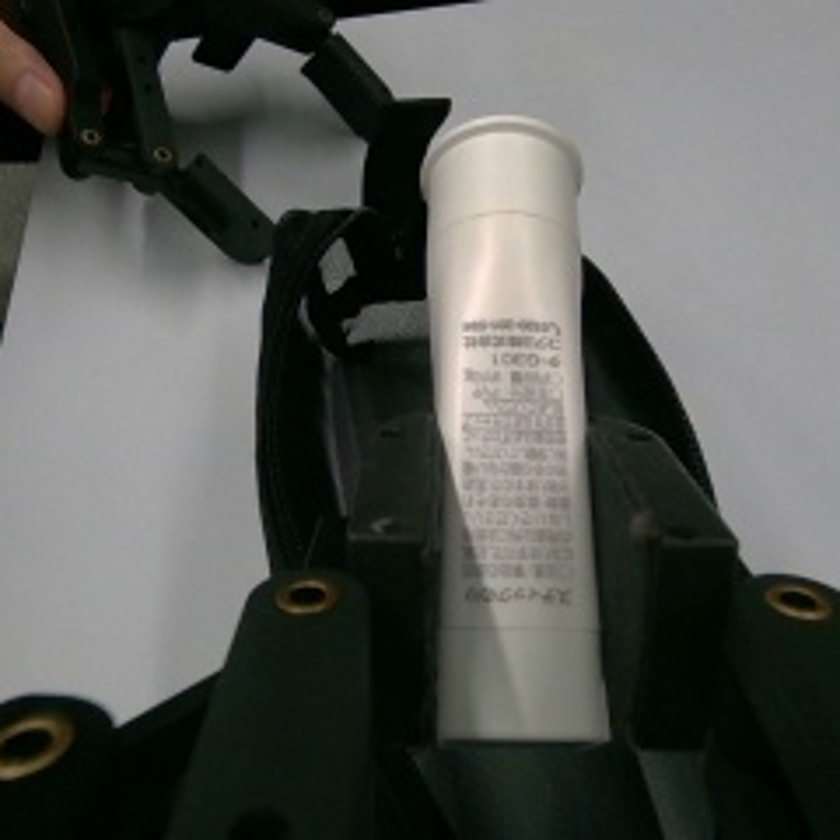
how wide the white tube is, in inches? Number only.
0.7
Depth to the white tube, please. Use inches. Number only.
3.8
